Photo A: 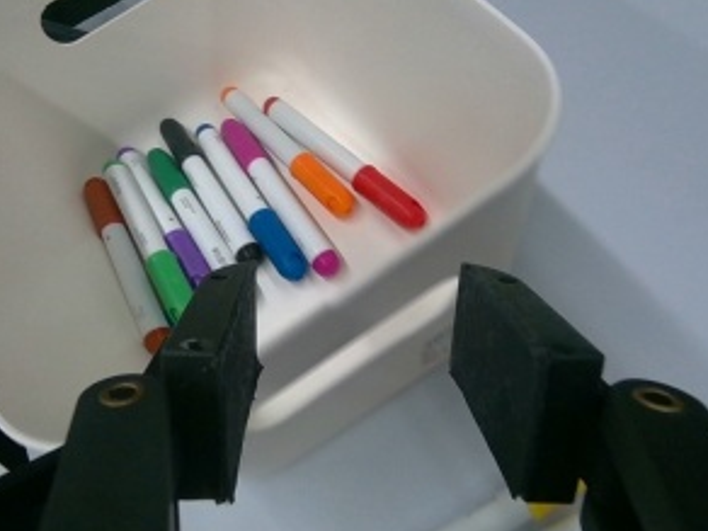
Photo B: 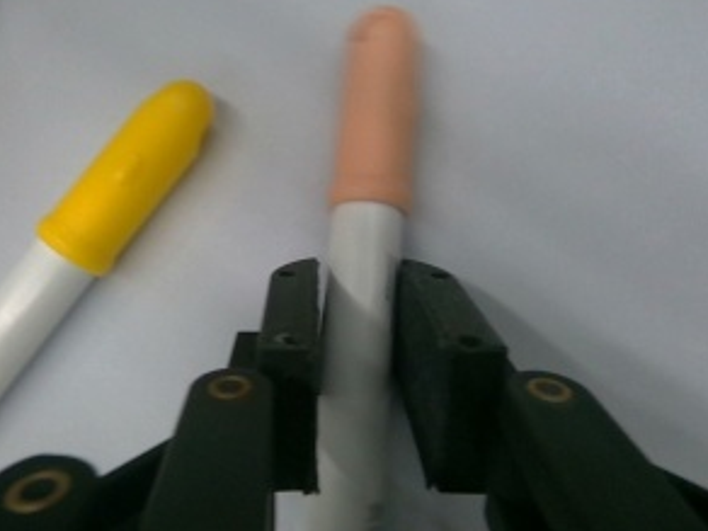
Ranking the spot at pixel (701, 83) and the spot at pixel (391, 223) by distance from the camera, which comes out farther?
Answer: The spot at pixel (701, 83), it's more distant.
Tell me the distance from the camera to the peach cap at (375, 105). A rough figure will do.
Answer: It's roughly 12 centimeters from the lens.
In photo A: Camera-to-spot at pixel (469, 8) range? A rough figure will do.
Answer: I'd say 17 centimeters.
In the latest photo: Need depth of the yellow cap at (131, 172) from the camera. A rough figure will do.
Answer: The camera is 11 centimeters from the yellow cap at (131, 172).
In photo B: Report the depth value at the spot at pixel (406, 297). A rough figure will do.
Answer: About 9 centimeters.
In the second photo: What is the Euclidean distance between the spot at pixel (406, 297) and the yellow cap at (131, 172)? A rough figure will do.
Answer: I get 6 centimeters.
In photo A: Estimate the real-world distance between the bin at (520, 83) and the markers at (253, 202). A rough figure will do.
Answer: 18 centimeters
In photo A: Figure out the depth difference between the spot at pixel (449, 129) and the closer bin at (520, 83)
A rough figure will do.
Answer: Close to 7 centimeters.
